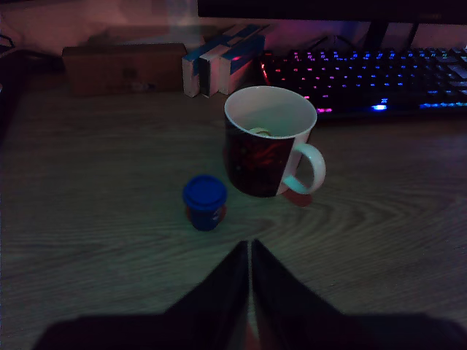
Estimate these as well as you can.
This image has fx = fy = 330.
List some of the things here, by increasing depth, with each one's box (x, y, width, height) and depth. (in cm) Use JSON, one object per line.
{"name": "blue bottle cap", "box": [183, 175, 44, 36], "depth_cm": 26.8}
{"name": "black and white mug", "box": [225, 86, 100, 111], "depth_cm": 34.4}
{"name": "brown box", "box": [62, 44, 124, 52], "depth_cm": 40.4}
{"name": "black backlit keyboard", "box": [260, 48, 207, 71], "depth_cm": 42.5}
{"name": "blue and white box", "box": [219, 27, 53, 68], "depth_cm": 43.4}

